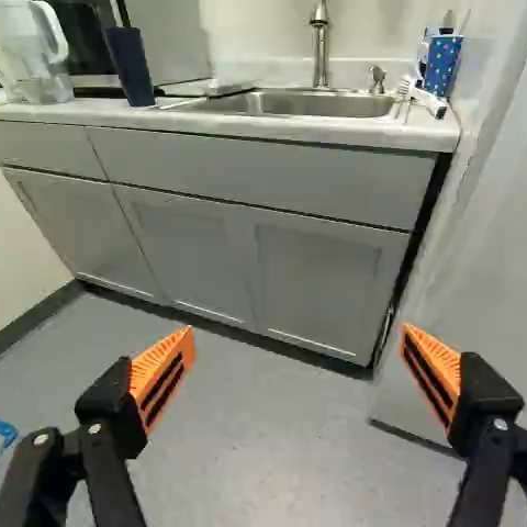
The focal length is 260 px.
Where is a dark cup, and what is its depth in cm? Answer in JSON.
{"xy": [125, 44], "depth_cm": 59.6}
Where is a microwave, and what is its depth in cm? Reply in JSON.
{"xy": [174, 37], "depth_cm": 83.4}
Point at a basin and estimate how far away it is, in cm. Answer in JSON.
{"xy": [318, 103], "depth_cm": 87.0}
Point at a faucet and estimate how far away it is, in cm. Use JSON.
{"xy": [321, 17], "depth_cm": 79.4}
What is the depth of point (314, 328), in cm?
88.2
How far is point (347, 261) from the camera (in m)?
0.677
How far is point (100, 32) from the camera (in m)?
0.749
